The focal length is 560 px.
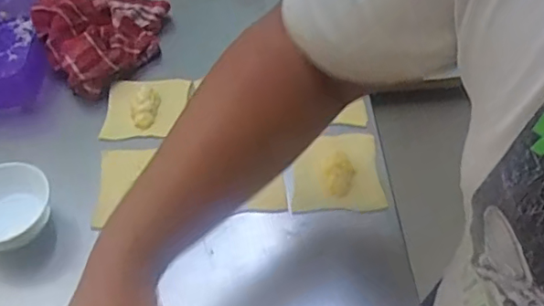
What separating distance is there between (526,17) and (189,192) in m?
0.239

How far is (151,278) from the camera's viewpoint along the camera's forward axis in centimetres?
36.3

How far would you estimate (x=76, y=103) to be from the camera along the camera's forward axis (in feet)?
2.465

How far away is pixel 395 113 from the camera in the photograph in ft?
2.247

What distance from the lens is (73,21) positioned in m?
0.768

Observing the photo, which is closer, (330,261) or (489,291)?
(489,291)

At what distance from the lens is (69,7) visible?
2.553 ft

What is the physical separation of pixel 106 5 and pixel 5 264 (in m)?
0.400

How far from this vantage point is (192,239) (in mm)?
402

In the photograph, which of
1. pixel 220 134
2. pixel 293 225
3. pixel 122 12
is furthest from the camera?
pixel 122 12

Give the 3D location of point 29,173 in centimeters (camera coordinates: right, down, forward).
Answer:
(-26.0, 2.2, 60.2)

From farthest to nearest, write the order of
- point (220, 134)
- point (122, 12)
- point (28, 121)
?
point (122, 12), point (28, 121), point (220, 134)

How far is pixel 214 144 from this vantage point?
0.406 meters

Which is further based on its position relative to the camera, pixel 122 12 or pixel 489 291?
pixel 122 12

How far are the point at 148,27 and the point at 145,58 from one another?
6.0 centimetres

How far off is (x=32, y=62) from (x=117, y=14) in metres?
0.138

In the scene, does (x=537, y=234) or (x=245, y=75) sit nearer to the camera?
(x=537, y=234)

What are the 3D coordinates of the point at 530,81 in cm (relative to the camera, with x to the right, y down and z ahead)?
(12.2, -3.4, 26.3)

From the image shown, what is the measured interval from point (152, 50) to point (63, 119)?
0.150 meters

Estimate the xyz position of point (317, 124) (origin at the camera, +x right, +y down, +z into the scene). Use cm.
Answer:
(3.8, -2.4, 46.8)

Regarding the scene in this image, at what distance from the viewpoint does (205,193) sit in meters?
0.404

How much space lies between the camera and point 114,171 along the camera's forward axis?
25.37 inches

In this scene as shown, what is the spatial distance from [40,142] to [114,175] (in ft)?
0.483
